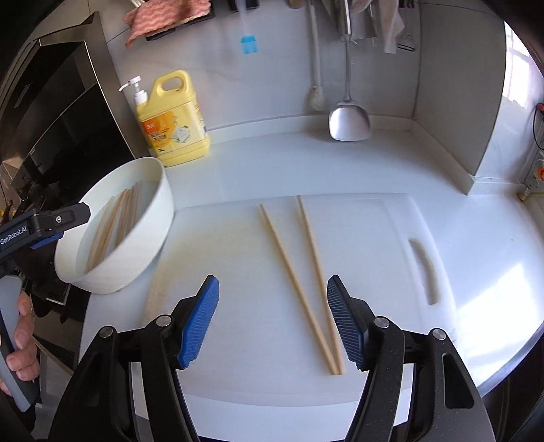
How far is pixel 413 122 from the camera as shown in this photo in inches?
16.31

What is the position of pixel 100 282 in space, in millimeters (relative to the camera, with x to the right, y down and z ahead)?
(-242, 70, 212)

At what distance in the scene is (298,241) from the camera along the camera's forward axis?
26.1cm

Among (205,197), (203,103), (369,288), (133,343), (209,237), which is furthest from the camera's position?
(203,103)

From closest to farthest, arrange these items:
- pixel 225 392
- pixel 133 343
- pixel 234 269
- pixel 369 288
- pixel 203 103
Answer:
pixel 133 343 < pixel 225 392 < pixel 369 288 < pixel 234 269 < pixel 203 103

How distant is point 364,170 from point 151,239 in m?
0.37

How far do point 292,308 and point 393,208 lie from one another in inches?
8.15

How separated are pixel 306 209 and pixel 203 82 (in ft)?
1.25

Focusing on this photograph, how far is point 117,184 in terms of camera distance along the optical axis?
375 mm

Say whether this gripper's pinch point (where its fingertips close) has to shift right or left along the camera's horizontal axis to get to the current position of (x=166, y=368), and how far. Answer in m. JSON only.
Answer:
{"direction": "left", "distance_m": 0.034}

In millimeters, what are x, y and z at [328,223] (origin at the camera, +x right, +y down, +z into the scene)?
(73, -11, 272)

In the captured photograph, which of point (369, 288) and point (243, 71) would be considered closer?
point (369, 288)

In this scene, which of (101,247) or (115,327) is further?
(101,247)

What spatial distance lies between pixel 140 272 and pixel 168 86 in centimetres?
38.4

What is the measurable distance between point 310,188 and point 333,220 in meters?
0.08

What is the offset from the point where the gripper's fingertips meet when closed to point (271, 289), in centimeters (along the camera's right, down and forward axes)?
(-0.3, 2.6, 9.8)

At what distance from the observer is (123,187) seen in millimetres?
386

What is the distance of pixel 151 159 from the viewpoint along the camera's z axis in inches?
13.32

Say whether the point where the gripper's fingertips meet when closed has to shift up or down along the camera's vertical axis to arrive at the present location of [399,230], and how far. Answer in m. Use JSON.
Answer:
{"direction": "up", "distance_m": 0.040}

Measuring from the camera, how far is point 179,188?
38.8cm

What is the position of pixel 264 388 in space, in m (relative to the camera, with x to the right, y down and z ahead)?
(-0.008, 0.151, 0.162)

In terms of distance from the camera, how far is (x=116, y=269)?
0.22m

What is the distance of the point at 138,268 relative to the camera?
25.5cm

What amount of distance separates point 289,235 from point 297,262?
0.04 meters

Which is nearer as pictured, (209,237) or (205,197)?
(209,237)

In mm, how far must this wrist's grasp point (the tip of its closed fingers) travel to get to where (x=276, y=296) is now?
98

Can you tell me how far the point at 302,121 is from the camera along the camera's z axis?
0.45 m
